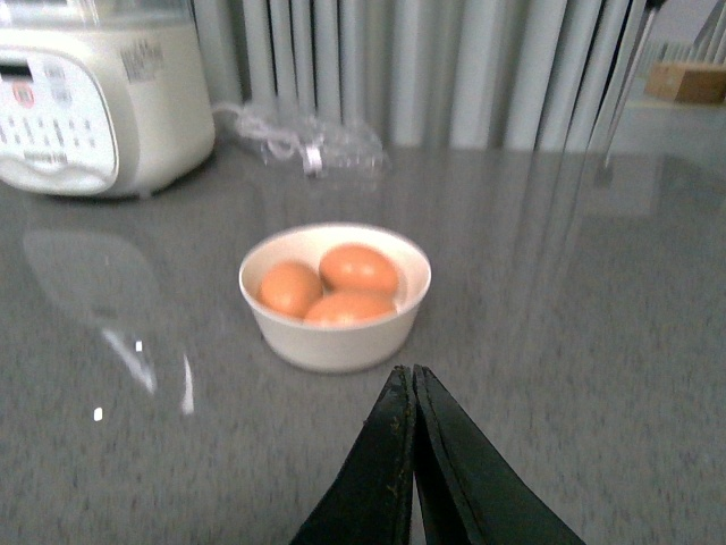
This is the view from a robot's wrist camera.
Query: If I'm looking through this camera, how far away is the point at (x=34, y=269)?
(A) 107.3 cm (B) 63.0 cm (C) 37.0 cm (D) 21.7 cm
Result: C
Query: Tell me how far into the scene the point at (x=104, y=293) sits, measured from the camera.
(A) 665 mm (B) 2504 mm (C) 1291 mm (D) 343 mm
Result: D
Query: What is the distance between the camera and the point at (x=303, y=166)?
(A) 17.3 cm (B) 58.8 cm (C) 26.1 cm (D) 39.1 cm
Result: B
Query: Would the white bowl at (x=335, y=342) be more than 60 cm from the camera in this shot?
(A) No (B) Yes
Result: A
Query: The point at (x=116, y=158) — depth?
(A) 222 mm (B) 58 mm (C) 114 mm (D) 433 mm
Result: D
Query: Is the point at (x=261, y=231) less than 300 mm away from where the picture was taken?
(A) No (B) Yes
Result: A
